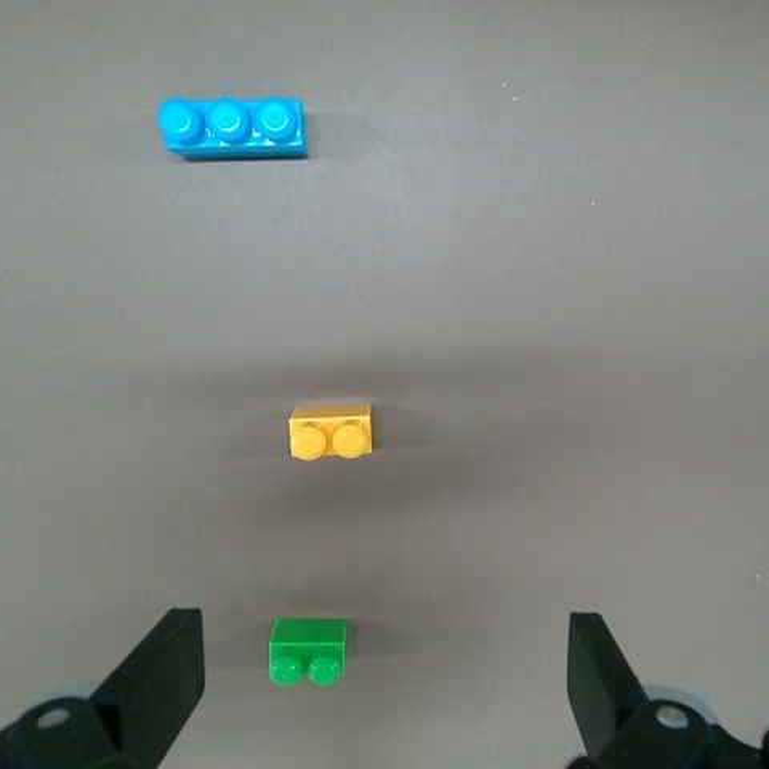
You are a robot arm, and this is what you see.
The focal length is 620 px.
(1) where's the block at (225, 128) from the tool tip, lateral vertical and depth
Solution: left 12.7 cm, up 21.7 cm, forward 27.3 cm
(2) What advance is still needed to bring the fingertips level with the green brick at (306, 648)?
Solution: roughly 33.8 cm
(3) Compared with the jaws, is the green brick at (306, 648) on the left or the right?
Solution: left
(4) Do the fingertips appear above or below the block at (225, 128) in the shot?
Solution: below
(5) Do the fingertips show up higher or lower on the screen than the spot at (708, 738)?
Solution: higher
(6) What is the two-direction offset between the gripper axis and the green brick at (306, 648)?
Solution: left 9.2 cm, down 18.3 cm
